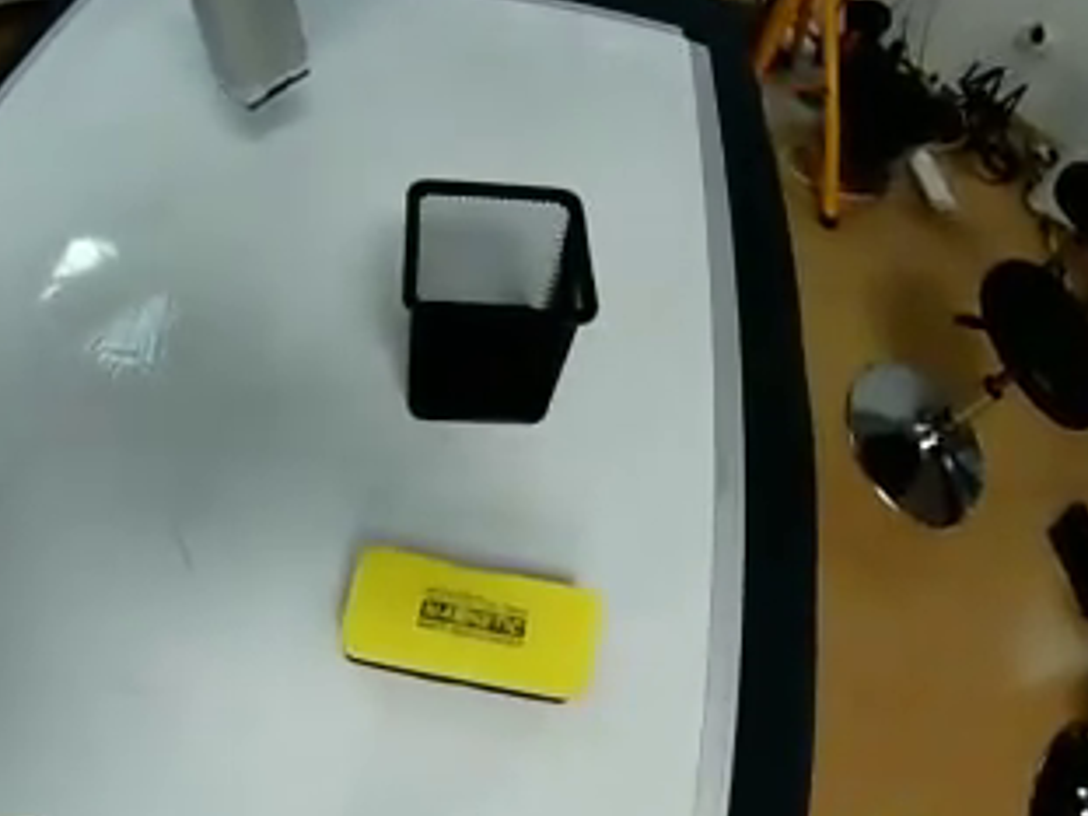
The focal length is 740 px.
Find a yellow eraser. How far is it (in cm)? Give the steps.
Position in the image: (428, 618)
Edge pixels: (346, 600), (593, 649)
Span in pixels = √((593 - 346)² + (649 - 600)²) = 252 px
Physical span ≈ 10.9 cm
Distance from the camera = focal length · physical span / span in pixels = 740 · 10.9 / 252 = 32.0 cm
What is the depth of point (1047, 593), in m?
1.284
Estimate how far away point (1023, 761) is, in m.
1.146
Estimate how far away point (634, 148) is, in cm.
46.6
